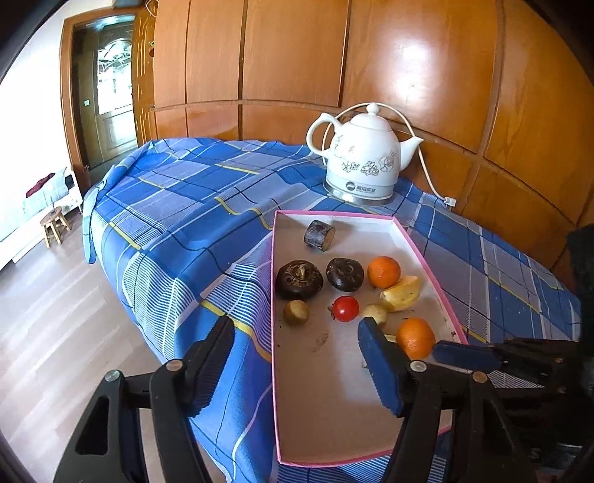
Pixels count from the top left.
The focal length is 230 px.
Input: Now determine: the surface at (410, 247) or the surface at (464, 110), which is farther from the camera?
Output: The surface at (464, 110).
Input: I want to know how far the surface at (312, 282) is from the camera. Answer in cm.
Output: 22.7 cm.
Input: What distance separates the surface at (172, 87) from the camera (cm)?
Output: 76.2 cm.
